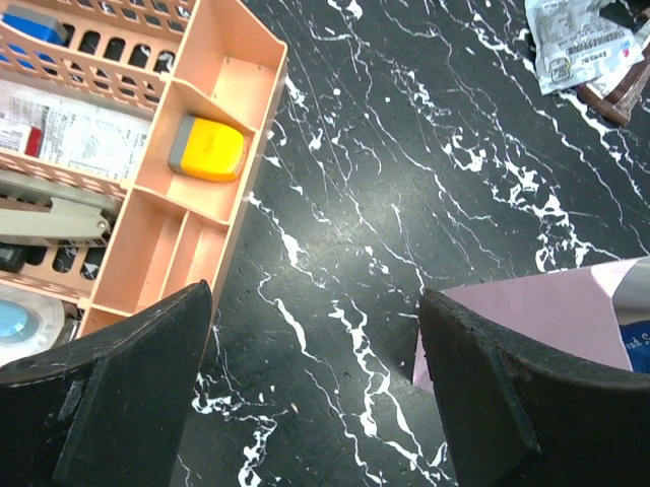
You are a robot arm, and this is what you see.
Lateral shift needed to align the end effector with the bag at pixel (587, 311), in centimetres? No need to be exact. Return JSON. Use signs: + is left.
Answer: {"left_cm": -11}
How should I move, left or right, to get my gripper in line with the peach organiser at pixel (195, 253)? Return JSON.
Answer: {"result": "left"}
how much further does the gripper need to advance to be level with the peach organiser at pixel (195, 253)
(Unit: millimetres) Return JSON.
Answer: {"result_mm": 126}
